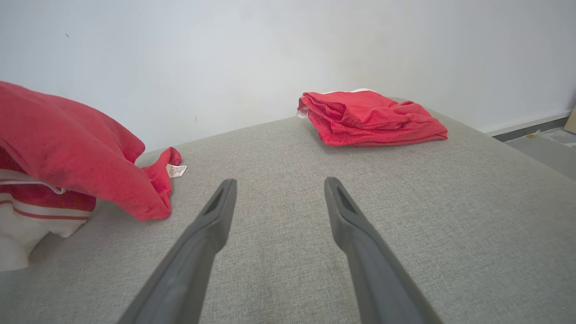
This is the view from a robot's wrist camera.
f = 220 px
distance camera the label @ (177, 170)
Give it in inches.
Maybe 12.6 inches.
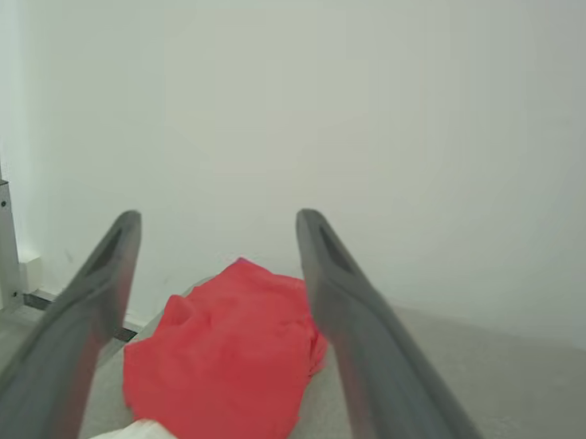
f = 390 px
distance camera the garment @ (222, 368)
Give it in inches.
Maybe 12.0 inches.
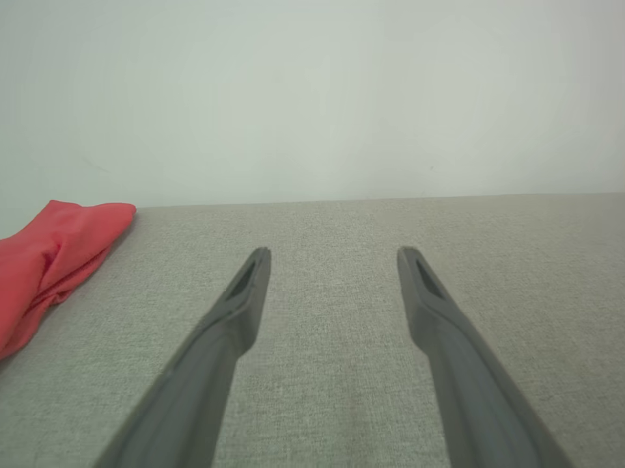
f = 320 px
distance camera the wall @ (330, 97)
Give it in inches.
Maybe 20.2 inches.
